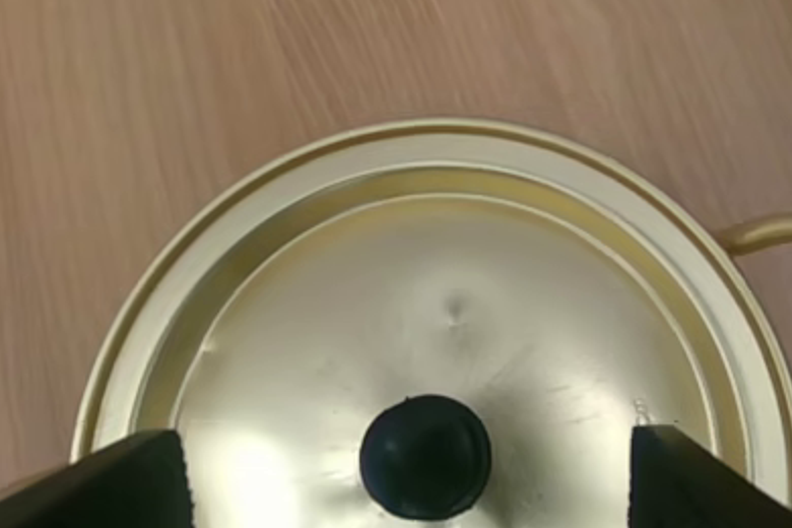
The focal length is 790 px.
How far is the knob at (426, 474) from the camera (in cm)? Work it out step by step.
Actual size ≈ 2.5 cm
Edges: (426, 394), (426, 520)
Size in the image = 520 - 394 = 126 px
Distance from the camera = focal length * actual size / size in the image = 790 * 2.5 / 126 = 15.7 cm
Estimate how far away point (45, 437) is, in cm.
25.6
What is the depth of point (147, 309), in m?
0.195
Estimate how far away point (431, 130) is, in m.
0.201
